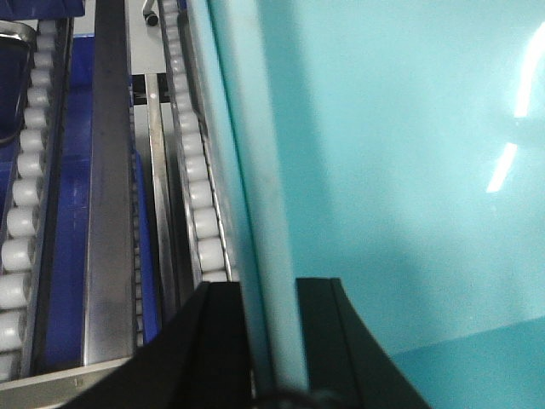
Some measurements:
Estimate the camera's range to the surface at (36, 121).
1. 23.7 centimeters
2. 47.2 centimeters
2.
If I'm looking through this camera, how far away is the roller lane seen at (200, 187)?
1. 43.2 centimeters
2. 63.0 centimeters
1.
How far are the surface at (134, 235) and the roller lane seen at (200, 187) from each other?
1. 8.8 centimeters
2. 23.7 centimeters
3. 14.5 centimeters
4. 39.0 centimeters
1.
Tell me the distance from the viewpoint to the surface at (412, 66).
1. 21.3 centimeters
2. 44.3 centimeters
1.
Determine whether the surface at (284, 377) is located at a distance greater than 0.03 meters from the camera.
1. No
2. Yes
2.
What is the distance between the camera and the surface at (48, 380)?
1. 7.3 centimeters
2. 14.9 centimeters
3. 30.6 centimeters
3.
